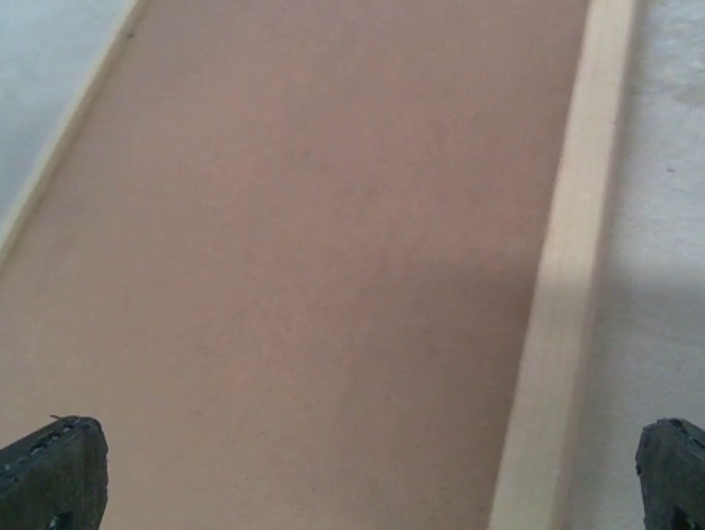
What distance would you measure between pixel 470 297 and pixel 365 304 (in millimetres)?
41

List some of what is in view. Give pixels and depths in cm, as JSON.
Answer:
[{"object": "backing board", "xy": [308, 238], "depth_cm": 24.3}]

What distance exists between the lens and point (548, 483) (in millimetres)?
154

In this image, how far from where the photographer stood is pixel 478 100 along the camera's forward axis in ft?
0.732

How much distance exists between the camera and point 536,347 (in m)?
0.171

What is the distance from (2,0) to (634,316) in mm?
662

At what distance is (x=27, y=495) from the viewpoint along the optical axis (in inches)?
3.01

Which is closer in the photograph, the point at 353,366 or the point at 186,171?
the point at 353,366

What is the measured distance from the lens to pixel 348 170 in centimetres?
24.9

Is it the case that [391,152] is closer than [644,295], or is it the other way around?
[644,295]

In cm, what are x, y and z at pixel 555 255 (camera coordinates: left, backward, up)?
(-6.3, -17.9, 0.3)

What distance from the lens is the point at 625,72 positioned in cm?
19.5

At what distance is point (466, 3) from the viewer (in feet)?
0.823

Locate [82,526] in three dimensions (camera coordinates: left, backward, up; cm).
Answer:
(4.1, -9.1, -4.0)

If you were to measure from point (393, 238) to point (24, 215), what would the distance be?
26.5cm

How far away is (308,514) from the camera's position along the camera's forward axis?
7.46 inches

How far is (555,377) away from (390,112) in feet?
0.444

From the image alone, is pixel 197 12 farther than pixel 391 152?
Yes
